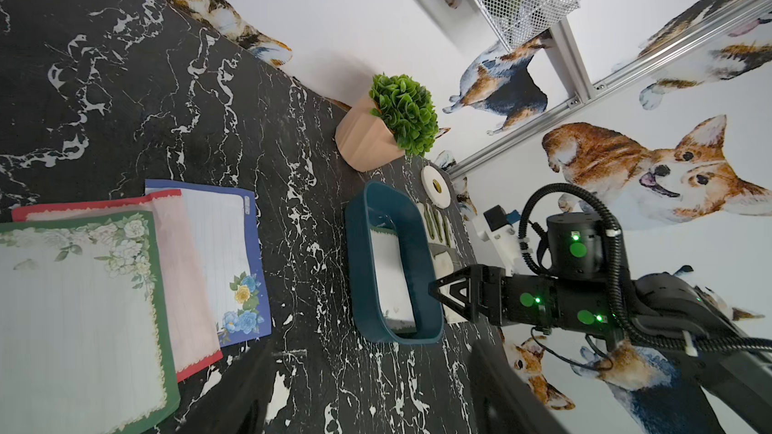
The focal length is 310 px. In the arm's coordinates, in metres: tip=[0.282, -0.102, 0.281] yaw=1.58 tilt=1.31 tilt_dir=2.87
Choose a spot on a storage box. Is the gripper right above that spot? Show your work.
Storage box: at (362, 256)
Where the gripper would land: (122, 422)
Error right in the picture ≈ 0.209 m
Error up in the picture ≈ 0.199 m
Picture right, in the arm's axes = (cos(yaw), sin(yaw)) = (cos(1.58), sin(1.58)) = (-0.009, 1.000)
Picture up, in the arm's axes = (-sin(yaw), cos(yaw)) = (-1.000, -0.009)
Move = error right * picture right + error up * picture up = 0.209 * (-0.009, 1.000) + 0.199 * (-1.000, -0.009) = (-0.201, 0.207) m
New position = tip + move = (0.282, -0.102) + (-0.201, 0.207) = (0.081, 0.105) m
Distance to move = sqrt((-0.201)^2 + 0.207^2) = 0.289 m
Lined up (within 0.02 m)? 0.289 >= 0.02, so no
